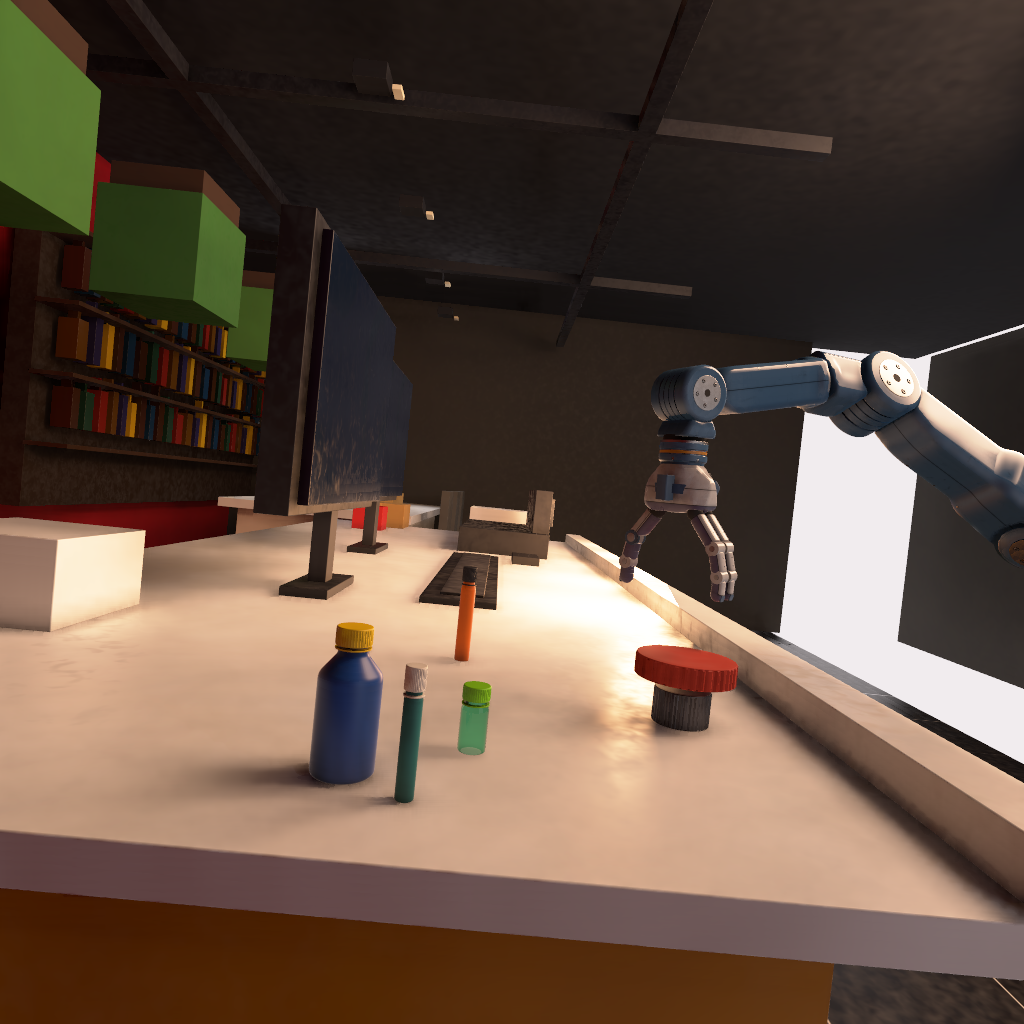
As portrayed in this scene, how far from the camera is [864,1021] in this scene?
179.2 cm

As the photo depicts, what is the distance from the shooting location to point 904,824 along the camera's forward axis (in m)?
0.62

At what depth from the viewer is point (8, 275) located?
4.00 m

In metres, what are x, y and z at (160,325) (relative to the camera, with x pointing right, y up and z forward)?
(-2.494, 1.323, 4.949)

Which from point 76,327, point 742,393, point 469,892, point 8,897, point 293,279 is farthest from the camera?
point 76,327

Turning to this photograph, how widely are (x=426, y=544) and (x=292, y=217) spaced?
6.345ft

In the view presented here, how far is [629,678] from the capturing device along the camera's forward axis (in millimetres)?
1044

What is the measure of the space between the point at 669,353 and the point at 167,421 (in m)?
5.09

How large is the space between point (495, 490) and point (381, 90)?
5036mm

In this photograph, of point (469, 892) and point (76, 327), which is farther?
point (76, 327)

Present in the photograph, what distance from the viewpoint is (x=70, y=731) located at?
63.9 cm

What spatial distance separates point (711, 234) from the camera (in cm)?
501.5

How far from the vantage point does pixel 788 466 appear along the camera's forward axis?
7753 millimetres

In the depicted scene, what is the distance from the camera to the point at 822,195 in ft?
13.93

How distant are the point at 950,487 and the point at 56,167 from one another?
2132 millimetres

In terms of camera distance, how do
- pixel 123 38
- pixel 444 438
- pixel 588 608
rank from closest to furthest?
pixel 588 608, pixel 123 38, pixel 444 438

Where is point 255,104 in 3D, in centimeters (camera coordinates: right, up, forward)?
(-141.9, 225.5, 386.0)

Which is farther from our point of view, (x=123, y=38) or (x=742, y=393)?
(x=123, y=38)

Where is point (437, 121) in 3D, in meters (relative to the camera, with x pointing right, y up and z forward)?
(-0.410, 2.151, 3.843)

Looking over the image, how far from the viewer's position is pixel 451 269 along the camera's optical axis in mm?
5167

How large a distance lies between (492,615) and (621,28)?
2.74 meters

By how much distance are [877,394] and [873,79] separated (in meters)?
3.00

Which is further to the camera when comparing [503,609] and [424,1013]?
[503,609]
